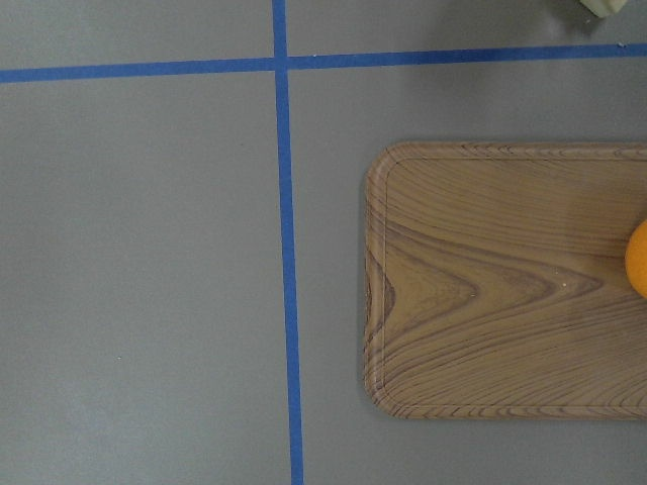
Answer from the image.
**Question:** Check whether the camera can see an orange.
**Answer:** Yes.

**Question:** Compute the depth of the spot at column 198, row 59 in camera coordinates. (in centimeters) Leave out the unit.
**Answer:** 36.9

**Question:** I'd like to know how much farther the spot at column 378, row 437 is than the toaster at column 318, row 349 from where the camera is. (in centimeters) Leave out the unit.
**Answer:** Not visible.

